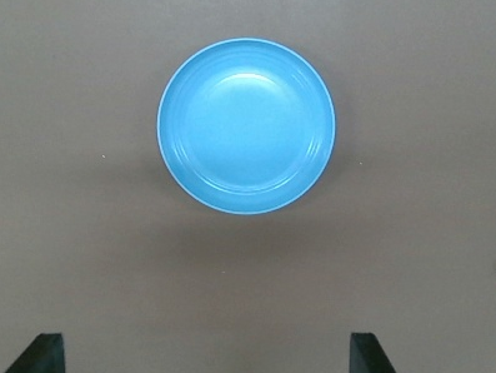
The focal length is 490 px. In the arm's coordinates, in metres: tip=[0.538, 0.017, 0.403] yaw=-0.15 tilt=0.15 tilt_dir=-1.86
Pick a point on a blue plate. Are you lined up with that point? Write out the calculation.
Blue plate: at (248, 112)
Going straight down, the gripper lands at: (236, 132)
Gap right in the image ≈ 0.013 m
Gap up in the image ≈ 0.023 m
Image right, in the arm's axes = (cos(yaw), sin(yaw)) = (cos(-0.15), sin(-0.15)) = (0.989, -0.149)
Image up, in the arm's axes = (-sin(yaw), cos(yaw)) = (0.149, 0.989)
Move = gap right × image right + gap up × image up = 0.013 × (0.989, -0.149) + 0.023 × (0.149, 0.989) = (0.016, 0.021) m
New position = tip + move = (0.538, 0.017) + (0.016, 0.021) = (0.554, 0.038) m
Distance to move = √(0.016² + 0.021²) = 0.026 m
Lined up (within 0.02 m)? 0.026 ≥ 0.02, so no
